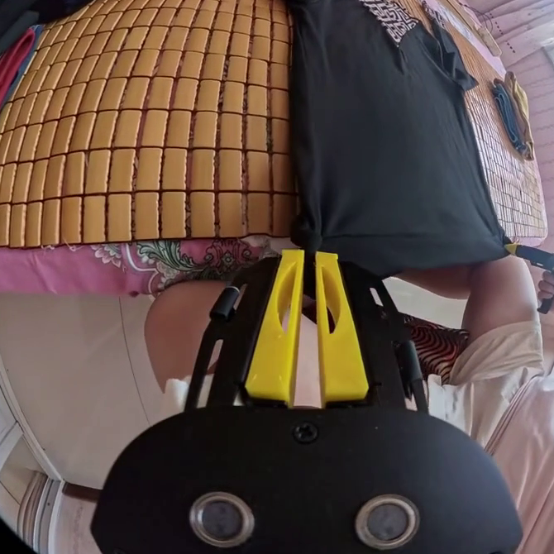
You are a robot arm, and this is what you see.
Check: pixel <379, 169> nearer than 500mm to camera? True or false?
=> True
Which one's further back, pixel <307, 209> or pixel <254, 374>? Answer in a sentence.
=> Pixel <307, 209> is more distant.
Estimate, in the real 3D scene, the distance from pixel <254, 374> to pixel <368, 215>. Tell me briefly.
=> Approximately 217mm.
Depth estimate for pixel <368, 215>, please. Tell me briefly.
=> Looks like 233mm.
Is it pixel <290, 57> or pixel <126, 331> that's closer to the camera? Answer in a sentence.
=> That would be pixel <290, 57>.
